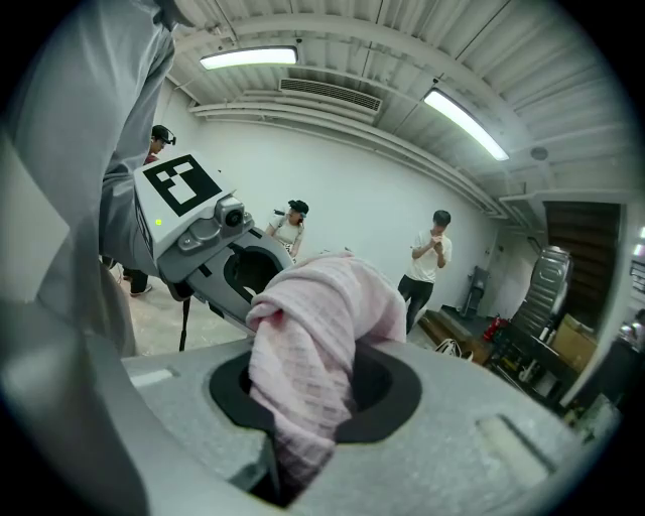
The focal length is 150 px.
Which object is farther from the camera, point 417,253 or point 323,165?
point 323,165

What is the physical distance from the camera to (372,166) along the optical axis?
2.154 m

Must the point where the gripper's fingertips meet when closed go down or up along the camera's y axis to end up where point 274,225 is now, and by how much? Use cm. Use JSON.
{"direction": "up", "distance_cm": 37.0}

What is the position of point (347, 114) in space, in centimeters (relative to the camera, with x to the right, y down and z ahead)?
(37.6, -181.5, 155.7)

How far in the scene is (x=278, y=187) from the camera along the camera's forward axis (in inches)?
90.38

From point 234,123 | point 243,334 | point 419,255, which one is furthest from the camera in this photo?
point 234,123

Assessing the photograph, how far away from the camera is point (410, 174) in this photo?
7.018 feet

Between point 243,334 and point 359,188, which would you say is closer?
point 243,334

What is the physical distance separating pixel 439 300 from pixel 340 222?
260.2 centimetres

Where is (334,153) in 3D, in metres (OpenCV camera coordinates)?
(0.250, -1.581, 2.148)

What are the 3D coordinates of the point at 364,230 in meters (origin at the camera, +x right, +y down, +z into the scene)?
(0.730, -0.378, 2.350)

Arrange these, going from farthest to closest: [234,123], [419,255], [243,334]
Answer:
1. [234,123]
2. [419,255]
3. [243,334]

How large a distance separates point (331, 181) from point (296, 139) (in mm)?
921

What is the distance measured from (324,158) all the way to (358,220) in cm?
111.4

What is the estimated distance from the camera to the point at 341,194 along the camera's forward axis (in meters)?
2.264

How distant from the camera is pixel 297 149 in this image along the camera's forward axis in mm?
2161

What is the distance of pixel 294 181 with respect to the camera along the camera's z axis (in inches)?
89.20

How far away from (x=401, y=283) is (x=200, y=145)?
13.635ft

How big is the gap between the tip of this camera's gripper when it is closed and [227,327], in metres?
1.530

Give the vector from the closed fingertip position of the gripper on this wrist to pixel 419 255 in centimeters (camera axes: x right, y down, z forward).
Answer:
(112.3, -3.8, 139.5)

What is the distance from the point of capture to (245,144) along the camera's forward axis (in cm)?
216.3

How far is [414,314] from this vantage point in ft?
5.167

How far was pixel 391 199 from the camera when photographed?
2.235 m

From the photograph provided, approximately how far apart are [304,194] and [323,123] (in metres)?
1.077

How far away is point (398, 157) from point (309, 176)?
1456 millimetres

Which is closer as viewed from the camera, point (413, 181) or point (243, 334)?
point (243, 334)

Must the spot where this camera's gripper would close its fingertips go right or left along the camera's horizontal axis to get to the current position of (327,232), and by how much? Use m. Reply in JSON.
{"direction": "right", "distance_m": 0.145}
